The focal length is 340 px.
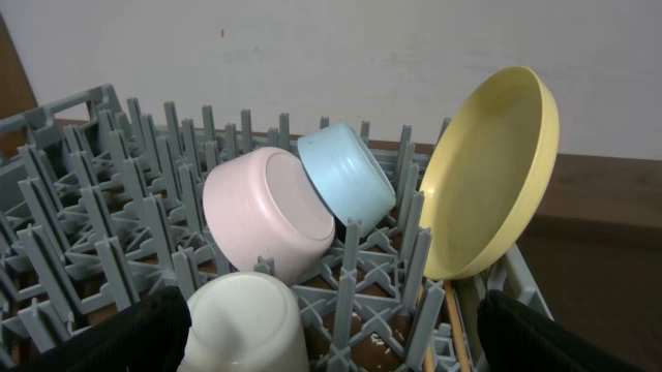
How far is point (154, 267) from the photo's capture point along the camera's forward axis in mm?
297

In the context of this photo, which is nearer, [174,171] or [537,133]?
[537,133]

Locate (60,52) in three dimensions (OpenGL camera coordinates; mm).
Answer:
(-454, 224, -552)

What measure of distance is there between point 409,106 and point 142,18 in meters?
0.455

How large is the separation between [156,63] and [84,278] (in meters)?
0.398

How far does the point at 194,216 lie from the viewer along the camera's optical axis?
0.338m

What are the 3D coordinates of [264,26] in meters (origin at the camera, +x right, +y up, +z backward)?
(-0.109, 0.252, -0.526)

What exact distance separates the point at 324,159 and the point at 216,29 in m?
0.373

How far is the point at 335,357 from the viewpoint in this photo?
0.237 meters

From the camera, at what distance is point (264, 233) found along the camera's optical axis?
236 millimetres

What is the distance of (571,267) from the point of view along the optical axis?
0.354 metres

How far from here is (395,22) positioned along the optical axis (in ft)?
1.702

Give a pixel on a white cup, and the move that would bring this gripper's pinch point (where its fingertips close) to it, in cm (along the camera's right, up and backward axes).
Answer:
(248, 326), offset (-3.7, -2.9, -5.4)

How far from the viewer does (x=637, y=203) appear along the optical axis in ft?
1.587

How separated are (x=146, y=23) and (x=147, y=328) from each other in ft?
1.946

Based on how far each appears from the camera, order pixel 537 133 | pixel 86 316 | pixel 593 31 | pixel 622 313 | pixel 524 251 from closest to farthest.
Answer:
pixel 537 133
pixel 86 316
pixel 622 313
pixel 524 251
pixel 593 31

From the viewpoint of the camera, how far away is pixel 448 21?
0.515 meters

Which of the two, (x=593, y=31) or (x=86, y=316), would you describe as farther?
(x=593, y=31)
